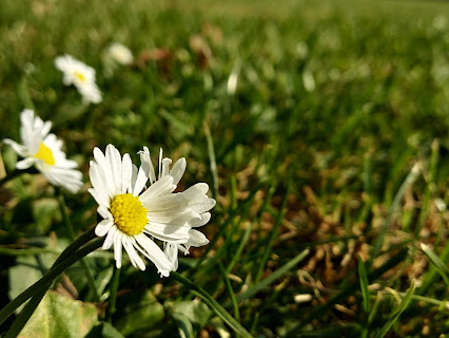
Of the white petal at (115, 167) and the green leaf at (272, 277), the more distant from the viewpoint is the green leaf.
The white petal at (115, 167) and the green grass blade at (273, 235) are 46 mm apart.
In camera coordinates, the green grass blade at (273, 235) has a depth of 142 mm.
